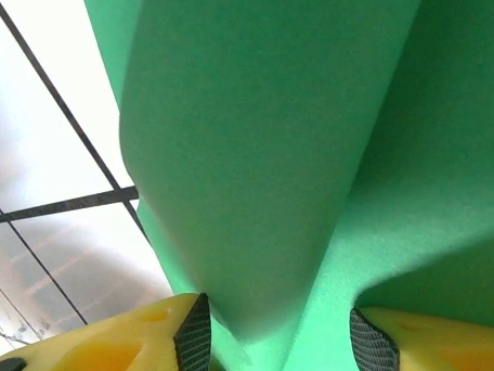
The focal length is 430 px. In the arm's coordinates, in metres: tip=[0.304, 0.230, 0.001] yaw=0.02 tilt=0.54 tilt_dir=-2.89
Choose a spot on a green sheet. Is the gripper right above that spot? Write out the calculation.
Green sheet: at (485, 214)
Where the gripper would land: (291, 312)
Offset right in the image ≈ 0.031 m
Offset up in the image ≈ 0.040 m
Image right, in the arm's axes = (cos(yaw), sin(yaw)) = (cos(0.02), sin(0.02)) = (1.000, 0.020)
Image up, in the arm's axes = (-sin(yaw), cos(yaw)) = (-0.020, 1.000)
Move = offset right * image right + offset up * image up = 0.031 * (1.000, 0.020) + 0.040 * (-0.020, 1.000) = (0.030, 0.041) m
Target = tip + move = (0.304, 0.230) + (0.030, 0.041) = (0.334, 0.271) m
Distance to move = sqrt(0.030^2 + 0.041^2) = 0.051 m
Lined up (within 0.02 m)? 0.051 >= 0.02, so no
